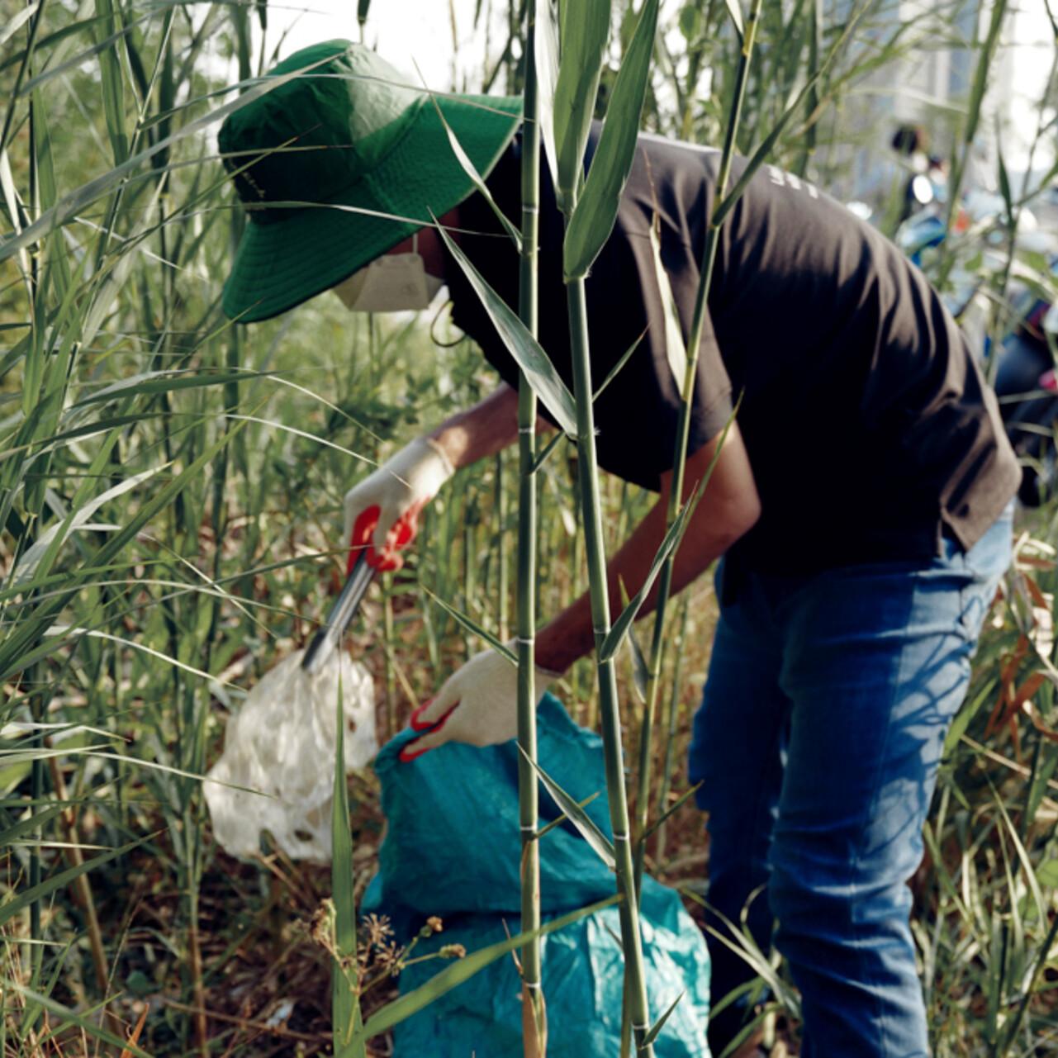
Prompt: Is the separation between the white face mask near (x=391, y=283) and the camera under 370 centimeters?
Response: yep

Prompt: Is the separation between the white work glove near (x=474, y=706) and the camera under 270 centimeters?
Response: yep

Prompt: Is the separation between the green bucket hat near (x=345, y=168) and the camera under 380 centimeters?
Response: yep

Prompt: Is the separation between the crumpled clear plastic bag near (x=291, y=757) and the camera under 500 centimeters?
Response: yep

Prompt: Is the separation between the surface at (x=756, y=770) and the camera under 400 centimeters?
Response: yep

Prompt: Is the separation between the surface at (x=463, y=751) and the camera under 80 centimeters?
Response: nope

